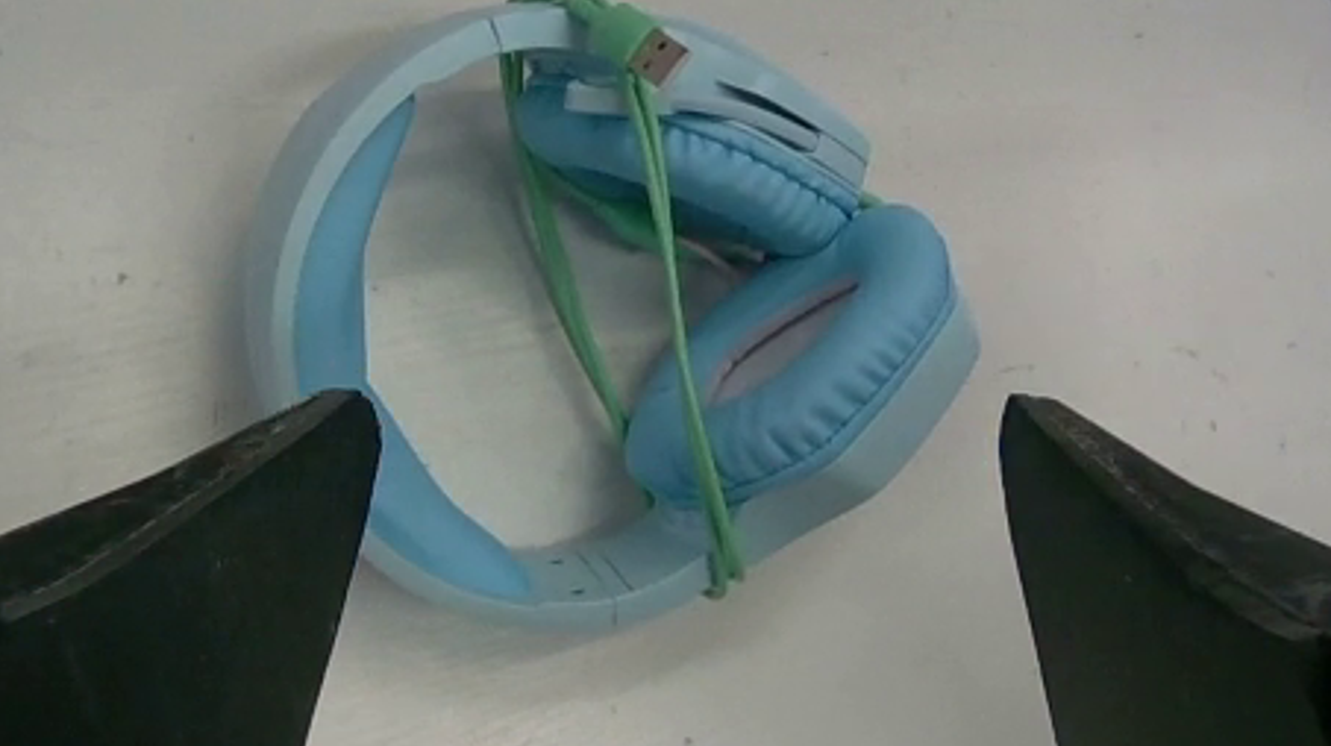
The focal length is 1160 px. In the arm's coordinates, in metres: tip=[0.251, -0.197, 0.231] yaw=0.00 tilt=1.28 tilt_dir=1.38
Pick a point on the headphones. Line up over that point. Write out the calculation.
Headphones: pixel (750, 163)
Where the gripper would land: (300, 566)
Offset right in the picture: about 0.091 m
Offset up in the picture: about 0.110 m
Picture right, in the arm's axes = (cos(yaw), sin(yaw)) = (cos(0.00), sin(0.00)) = (1.000, 0.000)
Picture up, in the arm's axes = (-sin(yaw), cos(yaw)) = (0.000, 1.000)
Move = offset right * picture right + offset up * picture up = 0.091 * (1.000, 0.000) + 0.110 * (0.000, 1.000) = (0.091, 0.110) m
Target = tip + move = (0.251, -0.197) + (0.091, 0.110) = (0.342, -0.087) m
Length of the move = sqrt(0.091^2 + 0.110^2) = 0.143 m
Lined up before the move (within 0.02 m)? 0.143 >= 0.02, so no
